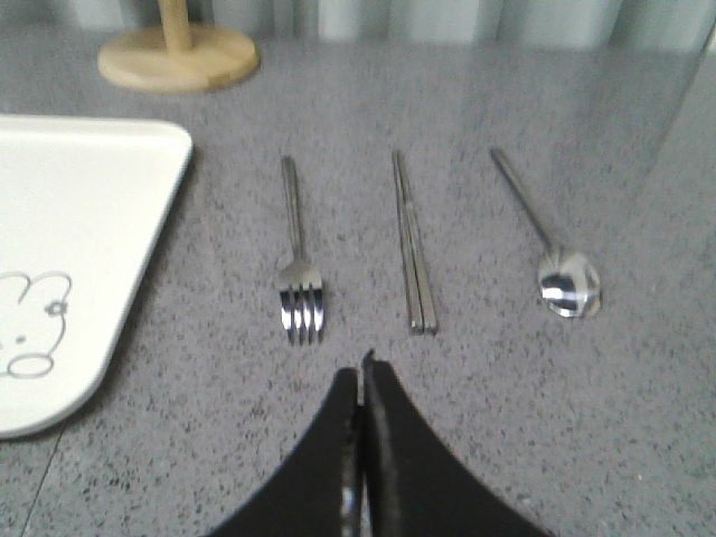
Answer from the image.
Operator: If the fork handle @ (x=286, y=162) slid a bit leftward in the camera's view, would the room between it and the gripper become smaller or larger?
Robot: larger
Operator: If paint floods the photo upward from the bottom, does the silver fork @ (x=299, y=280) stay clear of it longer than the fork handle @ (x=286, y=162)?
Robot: no
